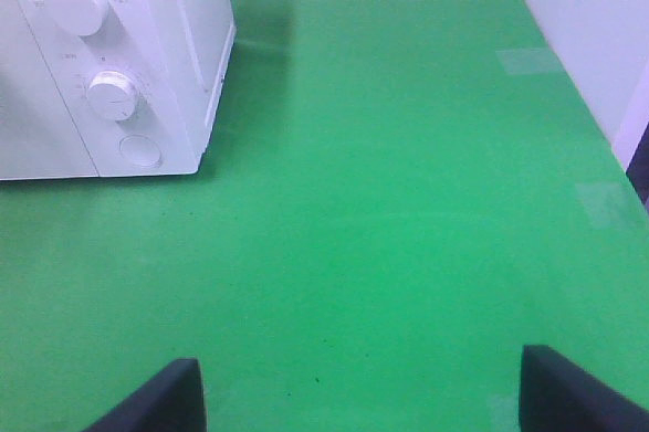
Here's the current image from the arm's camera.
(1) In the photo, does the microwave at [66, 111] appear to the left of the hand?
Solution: Yes.
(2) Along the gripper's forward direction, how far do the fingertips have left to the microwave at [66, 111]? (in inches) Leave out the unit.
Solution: 15.0
